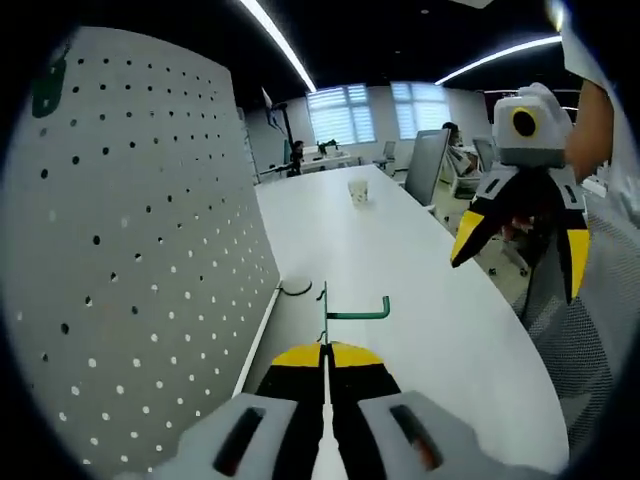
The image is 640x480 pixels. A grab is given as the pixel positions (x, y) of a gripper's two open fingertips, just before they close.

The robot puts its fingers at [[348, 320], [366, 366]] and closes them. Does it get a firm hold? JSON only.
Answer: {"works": true}

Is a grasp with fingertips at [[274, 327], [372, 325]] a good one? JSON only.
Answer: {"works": false, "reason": "slips"}

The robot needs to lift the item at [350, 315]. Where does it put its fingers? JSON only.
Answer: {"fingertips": [[357, 325], [370, 356]]}

